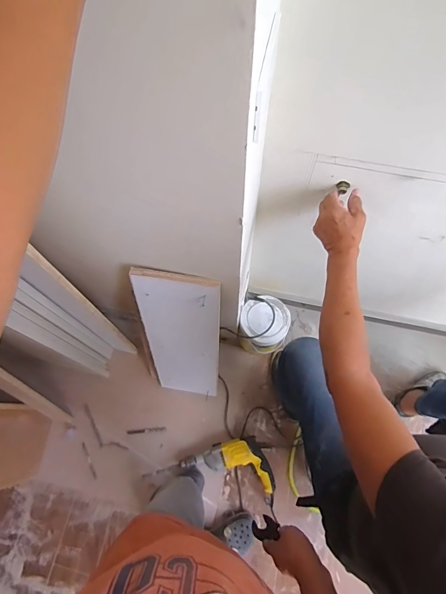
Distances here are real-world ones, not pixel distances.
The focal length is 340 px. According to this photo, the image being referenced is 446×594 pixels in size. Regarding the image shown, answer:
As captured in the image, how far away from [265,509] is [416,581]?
2.785ft

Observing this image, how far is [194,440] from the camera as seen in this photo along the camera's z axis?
1.267 metres

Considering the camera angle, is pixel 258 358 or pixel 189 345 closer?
pixel 189 345

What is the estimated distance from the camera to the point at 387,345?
1.374m

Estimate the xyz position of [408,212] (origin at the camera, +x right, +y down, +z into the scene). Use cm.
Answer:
(38.8, -17.6, 71.6)

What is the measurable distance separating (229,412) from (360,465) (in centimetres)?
83.0

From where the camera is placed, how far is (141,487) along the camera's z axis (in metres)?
1.235

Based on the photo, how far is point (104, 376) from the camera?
1336mm

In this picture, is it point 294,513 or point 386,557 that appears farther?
point 294,513

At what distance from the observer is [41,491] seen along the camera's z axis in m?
1.245

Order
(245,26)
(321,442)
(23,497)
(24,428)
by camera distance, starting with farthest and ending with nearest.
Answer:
(23,497) > (24,428) > (321,442) > (245,26)

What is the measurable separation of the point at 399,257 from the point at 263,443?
79.3cm

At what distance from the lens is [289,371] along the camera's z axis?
0.905m

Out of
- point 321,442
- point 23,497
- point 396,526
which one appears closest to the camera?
point 396,526

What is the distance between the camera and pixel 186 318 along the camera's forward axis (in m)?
0.909

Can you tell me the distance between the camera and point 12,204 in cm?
14.8

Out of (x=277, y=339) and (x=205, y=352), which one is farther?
(x=277, y=339)

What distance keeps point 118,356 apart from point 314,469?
0.838 m

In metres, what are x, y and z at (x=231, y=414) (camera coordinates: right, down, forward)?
(0.030, 0.440, 1.279)

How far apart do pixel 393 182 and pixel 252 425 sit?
0.957 metres

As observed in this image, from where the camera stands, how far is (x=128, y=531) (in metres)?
0.620

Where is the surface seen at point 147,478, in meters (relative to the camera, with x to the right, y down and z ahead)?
(-0.274, 0.655, 1.239)

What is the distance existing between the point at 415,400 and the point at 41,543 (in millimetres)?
1401
